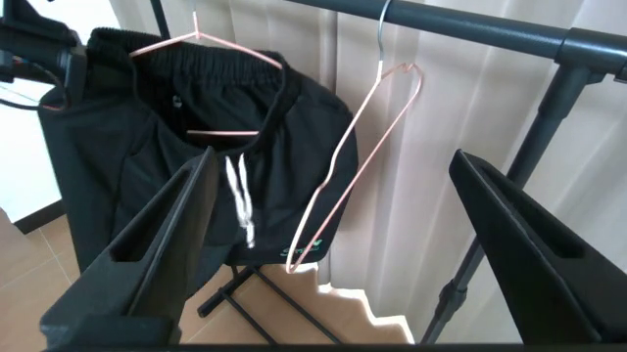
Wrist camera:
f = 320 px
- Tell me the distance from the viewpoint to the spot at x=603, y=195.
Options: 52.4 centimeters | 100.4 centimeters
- 52.4 centimeters
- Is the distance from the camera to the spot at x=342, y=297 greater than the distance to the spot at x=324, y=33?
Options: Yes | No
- Yes
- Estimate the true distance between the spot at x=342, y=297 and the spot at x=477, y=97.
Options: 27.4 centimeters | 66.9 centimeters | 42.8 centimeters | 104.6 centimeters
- 104.6 centimeters
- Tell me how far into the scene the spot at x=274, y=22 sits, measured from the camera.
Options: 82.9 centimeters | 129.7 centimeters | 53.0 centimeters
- 82.9 centimeters
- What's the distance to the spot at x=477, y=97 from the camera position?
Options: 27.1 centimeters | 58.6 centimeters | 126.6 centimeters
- 58.6 centimeters
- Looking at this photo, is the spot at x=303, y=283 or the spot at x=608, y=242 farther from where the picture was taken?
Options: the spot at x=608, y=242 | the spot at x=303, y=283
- the spot at x=303, y=283
